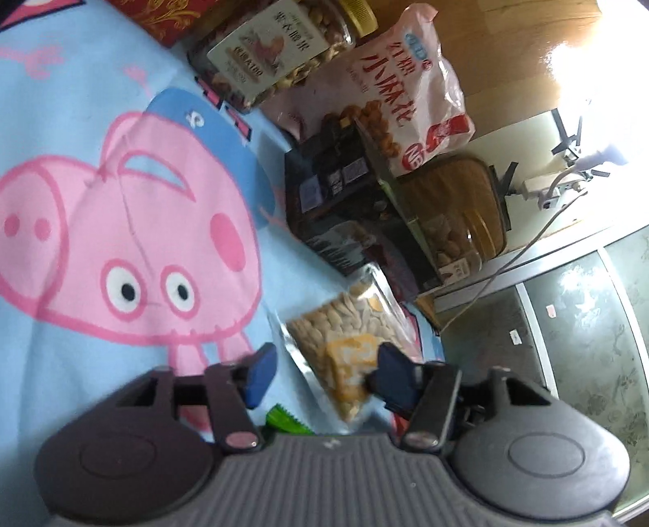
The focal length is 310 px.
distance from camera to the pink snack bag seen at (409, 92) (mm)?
around 309 millimetres
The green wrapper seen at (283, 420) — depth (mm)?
around 143 millimetres
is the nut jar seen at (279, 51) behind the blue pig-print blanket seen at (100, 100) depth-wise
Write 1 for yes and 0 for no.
1
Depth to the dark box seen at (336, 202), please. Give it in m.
around 0.236 metres
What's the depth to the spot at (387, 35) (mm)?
around 269 millimetres
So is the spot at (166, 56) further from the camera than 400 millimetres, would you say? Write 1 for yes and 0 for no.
0
